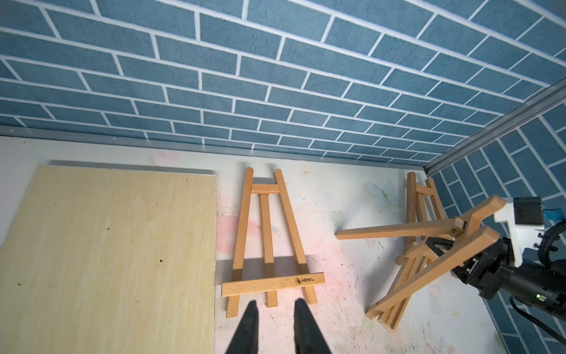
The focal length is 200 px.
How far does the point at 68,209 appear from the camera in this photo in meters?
0.337

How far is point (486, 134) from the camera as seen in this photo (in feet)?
1.888

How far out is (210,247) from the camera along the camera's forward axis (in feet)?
1.223

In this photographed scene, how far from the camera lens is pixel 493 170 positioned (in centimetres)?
57.4

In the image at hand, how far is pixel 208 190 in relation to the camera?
0.418m

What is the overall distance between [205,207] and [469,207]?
2.529 ft

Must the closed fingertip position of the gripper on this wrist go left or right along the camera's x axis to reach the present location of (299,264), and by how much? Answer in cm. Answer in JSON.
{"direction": "right", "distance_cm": 4.6}

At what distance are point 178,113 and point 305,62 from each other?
26.9cm

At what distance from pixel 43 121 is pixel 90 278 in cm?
32.5

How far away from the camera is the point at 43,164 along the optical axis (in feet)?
1.215

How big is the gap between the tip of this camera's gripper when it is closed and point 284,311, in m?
0.332

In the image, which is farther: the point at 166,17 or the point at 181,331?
the point at 181,331

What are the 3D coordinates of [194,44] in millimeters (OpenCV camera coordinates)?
(-124, -205, 300)

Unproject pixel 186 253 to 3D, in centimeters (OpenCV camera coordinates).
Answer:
(-16.3, 10.9, 36.0)

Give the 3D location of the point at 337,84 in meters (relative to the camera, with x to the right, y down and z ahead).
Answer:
(0.119, -0.190, 0.384)

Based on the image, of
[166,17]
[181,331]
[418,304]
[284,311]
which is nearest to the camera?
[166,17]

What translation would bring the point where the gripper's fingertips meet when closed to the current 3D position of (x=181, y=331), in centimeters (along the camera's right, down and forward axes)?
(-15.0, 15.8, 21.6)

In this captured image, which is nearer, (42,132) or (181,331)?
(181,331)

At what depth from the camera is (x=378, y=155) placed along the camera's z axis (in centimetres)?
62.6

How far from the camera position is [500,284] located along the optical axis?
0.291 meters

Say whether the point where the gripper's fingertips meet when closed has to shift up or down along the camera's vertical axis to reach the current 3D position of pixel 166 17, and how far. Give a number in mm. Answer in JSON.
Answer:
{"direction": "up", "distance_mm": 267}

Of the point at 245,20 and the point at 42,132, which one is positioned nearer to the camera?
the point at 245,20

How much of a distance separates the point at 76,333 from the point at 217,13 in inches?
18.13

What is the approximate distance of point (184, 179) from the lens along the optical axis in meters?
0.412

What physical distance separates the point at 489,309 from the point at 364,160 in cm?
53.4

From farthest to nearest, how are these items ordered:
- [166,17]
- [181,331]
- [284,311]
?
[284,311], [181,331], [166,17]

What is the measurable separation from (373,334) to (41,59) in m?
0.736
